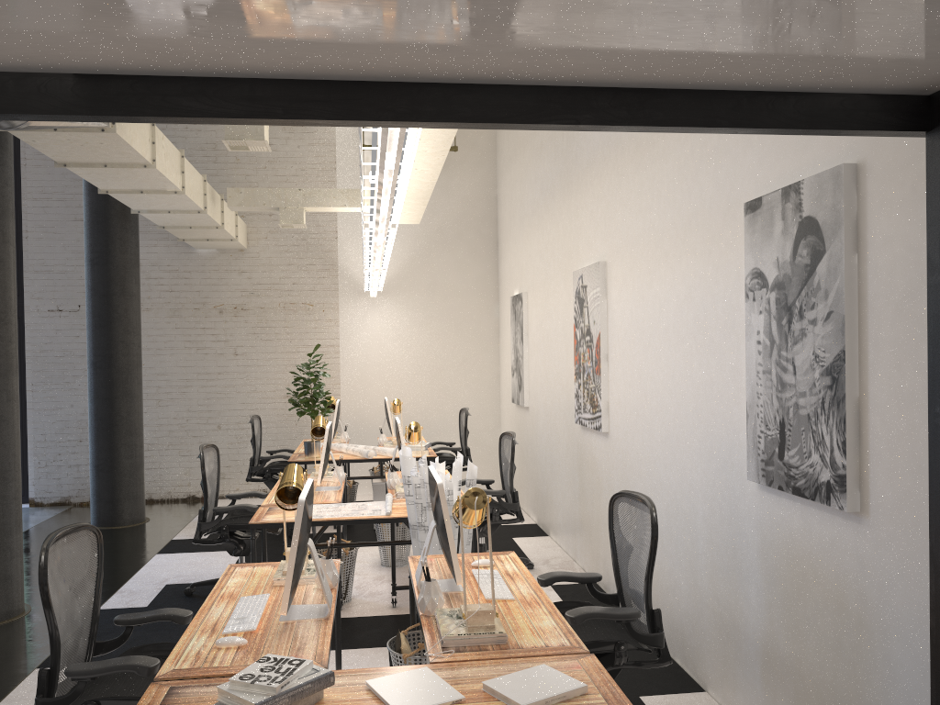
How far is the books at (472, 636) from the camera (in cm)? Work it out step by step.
Opposite edges: (438, 629), (501, 623)
Real size ≈ 22.5 cm
Size in pixels = √((501 − 438)² + (629 − 623)²) = 63 px
Focal length ≈ 810 px
Depth = focal length × real size / size in pixels = 810 × 22.5 / 63 = 289.3 cm
